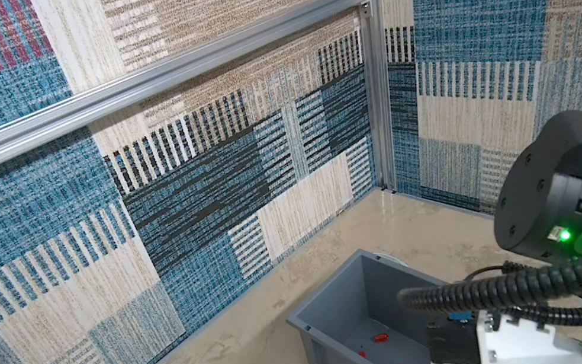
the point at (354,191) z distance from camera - 91.9 cm
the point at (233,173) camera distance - 68.6 cm
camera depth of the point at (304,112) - 77.5 cm
